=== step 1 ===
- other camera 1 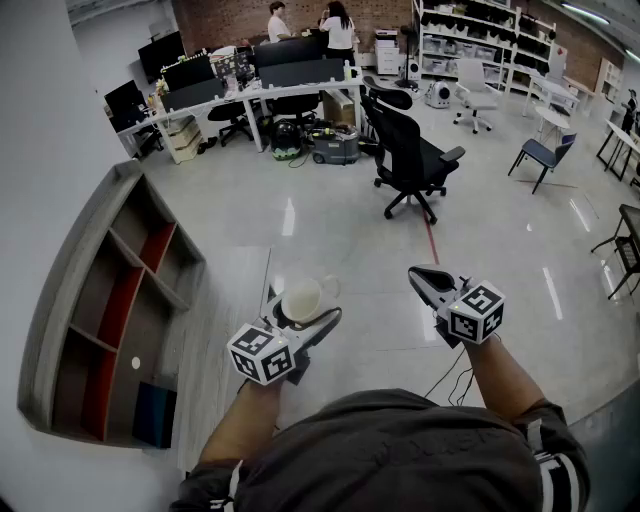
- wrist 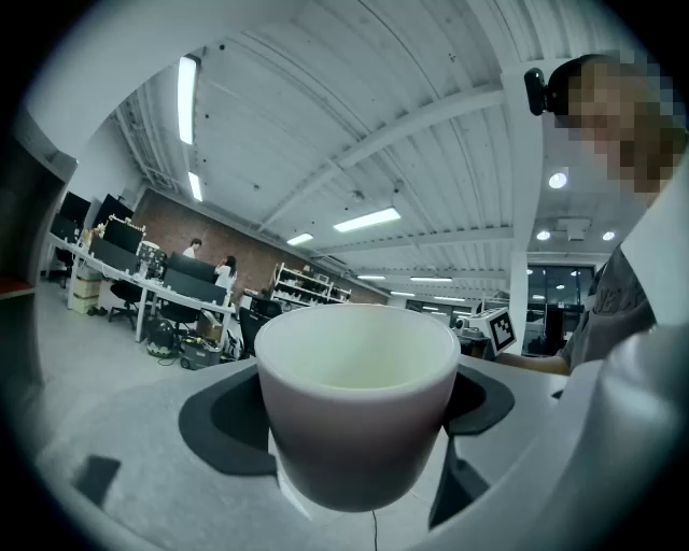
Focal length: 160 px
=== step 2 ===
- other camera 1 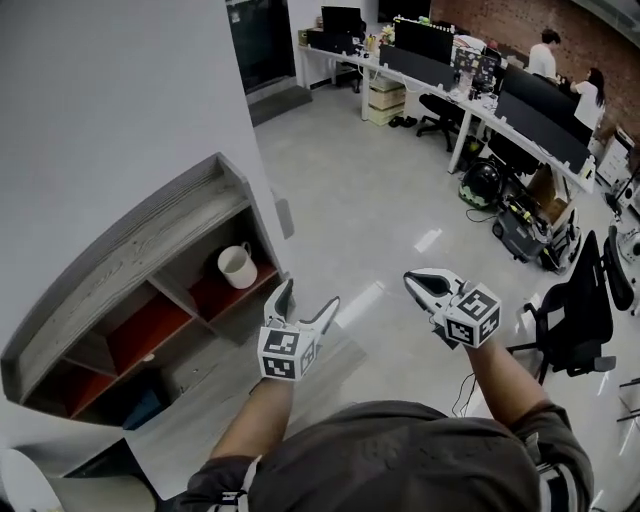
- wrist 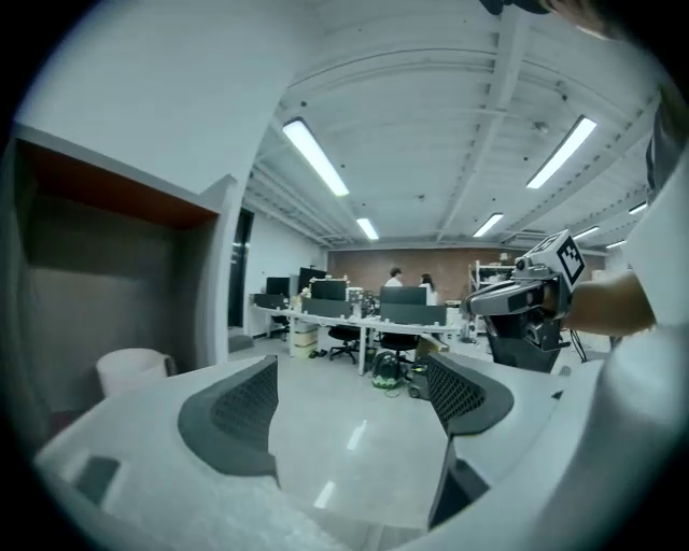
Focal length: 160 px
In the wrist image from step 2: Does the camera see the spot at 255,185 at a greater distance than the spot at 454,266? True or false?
False
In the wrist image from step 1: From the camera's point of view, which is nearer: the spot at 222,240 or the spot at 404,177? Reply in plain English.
It looks like the spot at 404,177 is nearer.
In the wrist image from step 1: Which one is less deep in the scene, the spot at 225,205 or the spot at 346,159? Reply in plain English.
The spot at 346,159, by the look of it.
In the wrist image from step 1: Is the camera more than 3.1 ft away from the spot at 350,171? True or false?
True
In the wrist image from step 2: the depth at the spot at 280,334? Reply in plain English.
Estimated at 11.9 ft.
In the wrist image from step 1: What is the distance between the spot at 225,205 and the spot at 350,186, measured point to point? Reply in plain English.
My estimate is 12.0 ft.
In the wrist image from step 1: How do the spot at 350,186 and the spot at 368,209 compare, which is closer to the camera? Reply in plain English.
The spot at 350,186 is the nearer one.
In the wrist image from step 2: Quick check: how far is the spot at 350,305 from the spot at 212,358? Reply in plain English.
Best guess: 6.7 ft.
